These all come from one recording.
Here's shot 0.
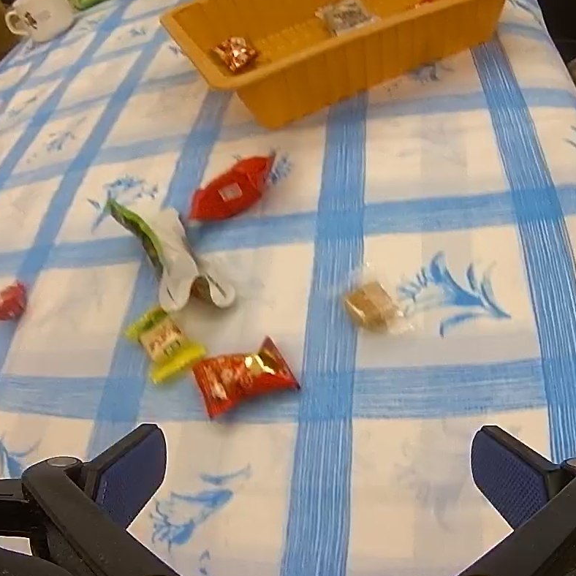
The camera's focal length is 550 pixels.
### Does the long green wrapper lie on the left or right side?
Left.

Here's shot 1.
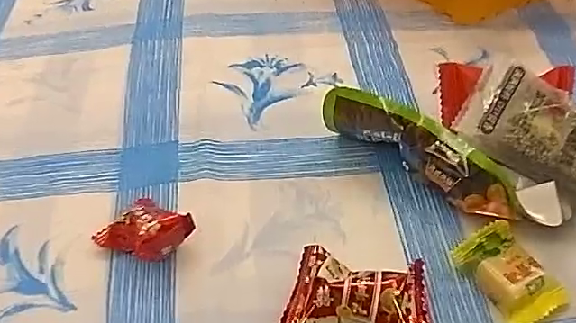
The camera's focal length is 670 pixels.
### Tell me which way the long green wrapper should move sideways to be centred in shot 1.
Left.

